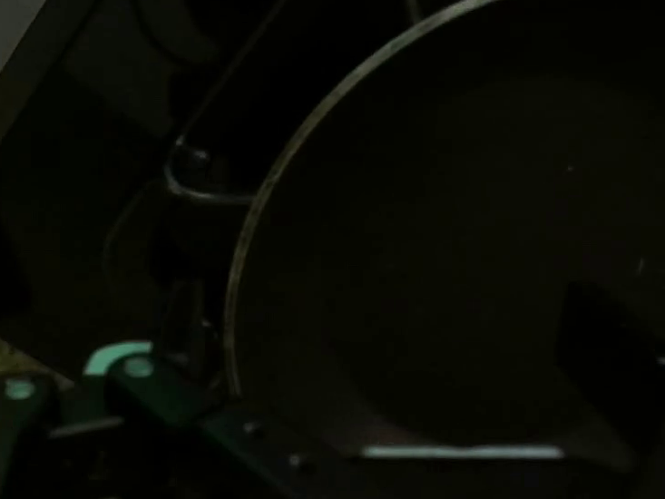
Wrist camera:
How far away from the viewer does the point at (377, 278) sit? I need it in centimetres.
Around 23.0 cm

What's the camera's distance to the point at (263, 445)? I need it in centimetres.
Around 8.9 cm

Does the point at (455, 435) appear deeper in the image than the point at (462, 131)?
Yes

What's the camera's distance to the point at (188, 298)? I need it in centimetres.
Around 14.3 cm

